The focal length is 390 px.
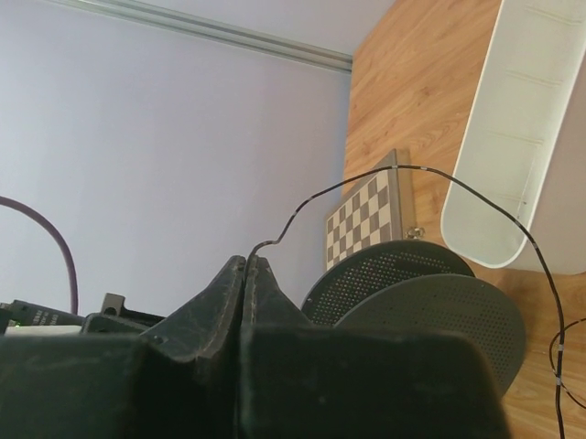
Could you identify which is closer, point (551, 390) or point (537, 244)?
point (537, 244)

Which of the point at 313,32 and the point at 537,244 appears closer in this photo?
the point at 537,244

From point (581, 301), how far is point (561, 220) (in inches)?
3.29

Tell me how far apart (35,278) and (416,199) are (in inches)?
27.10

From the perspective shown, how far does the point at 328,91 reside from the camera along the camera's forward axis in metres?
0.928

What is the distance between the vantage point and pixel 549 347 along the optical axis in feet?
1.169

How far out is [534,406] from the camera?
1.187 feet

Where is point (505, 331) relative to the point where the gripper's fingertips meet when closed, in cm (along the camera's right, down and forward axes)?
(20.3, 8.1, 20.9)

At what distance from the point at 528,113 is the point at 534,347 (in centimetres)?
21.6

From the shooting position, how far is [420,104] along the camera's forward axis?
0.614 m

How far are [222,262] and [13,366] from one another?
0.786 metres

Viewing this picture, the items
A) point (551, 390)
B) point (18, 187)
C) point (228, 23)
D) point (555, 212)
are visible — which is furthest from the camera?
point (228, 23)

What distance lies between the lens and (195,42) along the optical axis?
856 millimetres

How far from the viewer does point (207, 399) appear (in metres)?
0.062

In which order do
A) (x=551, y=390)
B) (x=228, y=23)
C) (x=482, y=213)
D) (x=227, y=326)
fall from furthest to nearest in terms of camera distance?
(x=228, y=23) > (x=482, y=213) > (x=551, y=390) > (x=227, y=326)

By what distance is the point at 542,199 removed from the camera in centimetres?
29.5

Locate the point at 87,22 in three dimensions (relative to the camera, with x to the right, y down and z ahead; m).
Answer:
(-0.440, -0.423, 0.797)

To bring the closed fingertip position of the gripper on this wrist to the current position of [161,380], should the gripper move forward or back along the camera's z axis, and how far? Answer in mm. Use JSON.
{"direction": "back", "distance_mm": 105}

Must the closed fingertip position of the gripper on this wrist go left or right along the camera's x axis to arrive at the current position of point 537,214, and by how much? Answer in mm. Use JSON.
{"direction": "right", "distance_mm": 194}

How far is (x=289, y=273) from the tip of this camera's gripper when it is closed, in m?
0.697

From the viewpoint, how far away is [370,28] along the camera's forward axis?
83.5cm

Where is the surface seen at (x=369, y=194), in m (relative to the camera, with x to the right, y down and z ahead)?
(0.127, -0.043, 0.675)

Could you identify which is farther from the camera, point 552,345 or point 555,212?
point 552,345

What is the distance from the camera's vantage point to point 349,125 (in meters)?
0.877

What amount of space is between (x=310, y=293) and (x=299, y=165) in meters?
0.539

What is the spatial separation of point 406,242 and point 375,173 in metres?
0.302

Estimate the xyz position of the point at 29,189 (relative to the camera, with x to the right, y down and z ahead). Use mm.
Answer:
(-512, -58, 718)
